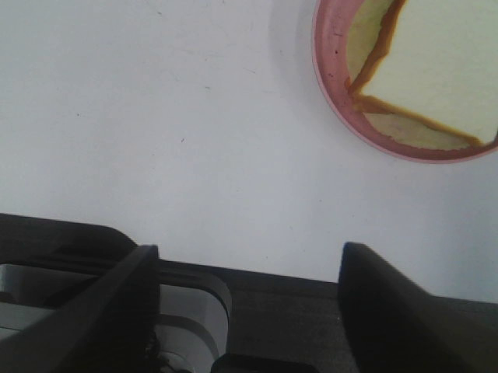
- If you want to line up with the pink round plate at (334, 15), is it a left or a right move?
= right
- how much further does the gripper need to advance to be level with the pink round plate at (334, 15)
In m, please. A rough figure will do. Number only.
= 0.28
